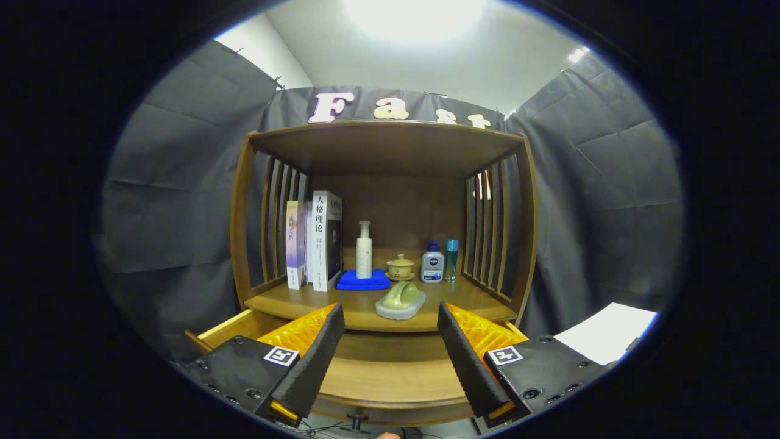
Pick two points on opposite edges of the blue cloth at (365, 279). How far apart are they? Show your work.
Real size ≈ 12.5 cm
Edges: (338, 281), (388, 279)
Size in pixels = √((388 − 338)² + (281 − 279)²) = 50 px
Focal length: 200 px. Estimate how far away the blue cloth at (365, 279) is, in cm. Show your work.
Distance = focal length × real size / size in pixels = 200 × 12.5 / 50 = 50.0 cm
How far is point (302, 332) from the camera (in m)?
0.09
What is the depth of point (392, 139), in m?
0.36
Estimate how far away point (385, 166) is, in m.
0.53
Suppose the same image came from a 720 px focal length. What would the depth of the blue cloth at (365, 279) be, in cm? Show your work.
Distance = focal length × real size / size in pixels = 720 × 12.5 / 50 = 180.0 cm
